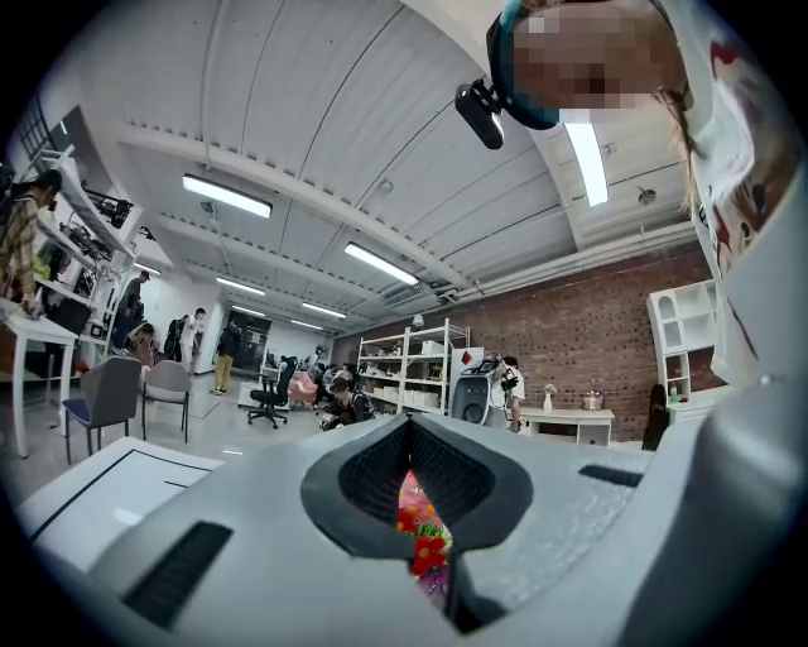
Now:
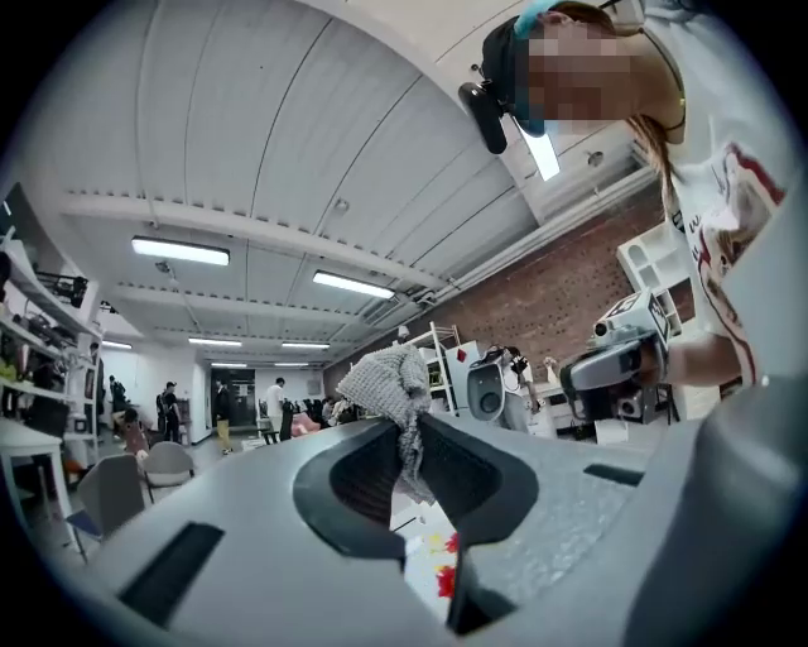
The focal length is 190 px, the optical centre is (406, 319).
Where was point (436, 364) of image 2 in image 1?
[440, 360]
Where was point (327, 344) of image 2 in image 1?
[345, 314]
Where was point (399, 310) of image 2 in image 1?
[420, 299]
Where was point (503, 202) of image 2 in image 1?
[545, 218]
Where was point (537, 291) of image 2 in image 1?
[558, 316]
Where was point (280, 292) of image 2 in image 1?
[312, 255]
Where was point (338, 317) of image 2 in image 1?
[361, 292]
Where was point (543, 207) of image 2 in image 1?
[585, 234]
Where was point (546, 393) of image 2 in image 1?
[535, 418]
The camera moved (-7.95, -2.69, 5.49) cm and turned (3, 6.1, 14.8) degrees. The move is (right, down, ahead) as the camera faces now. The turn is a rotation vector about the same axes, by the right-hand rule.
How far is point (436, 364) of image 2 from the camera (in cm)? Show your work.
In image 1: (440, 360)
Lens distortion: small
Corrected for the turn = (440, 360) rotated by (-3, -6.1, -14.8) degrees = (430, 362)
Disparity in x = 430 - 436 = -6 px, too small to triangulate
Depth ≈ 323.7 cm
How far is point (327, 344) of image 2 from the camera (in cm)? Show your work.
In image 1: (345, 314)
Lens distortion: small
Corrected for the turn = (345, 314) rotated by (-3, -6.1, -14.8) degrees = (324, 343)
Disparity in x = 324 - 327 = -3 px, too small to triangulate
Depth ≈ 491.7 cm
